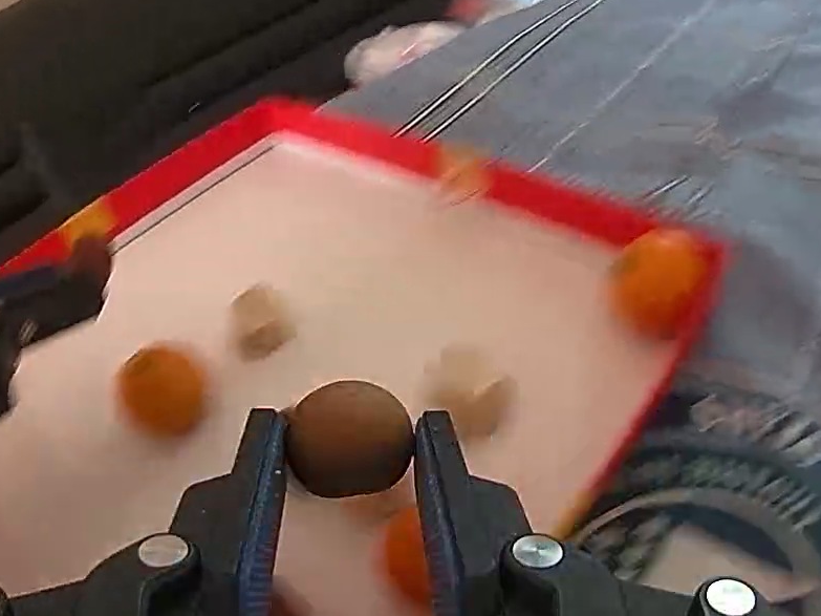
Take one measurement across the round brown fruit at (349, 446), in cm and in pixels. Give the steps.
Real span ≈ 2.2 cm
Endpoints: (340, 380), (357, 495)
Span in pixels = √((357 − 340)² + (495 − 380)²) = 116 px
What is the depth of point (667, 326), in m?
0.197
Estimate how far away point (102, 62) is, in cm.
90.9
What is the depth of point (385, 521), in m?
0.174
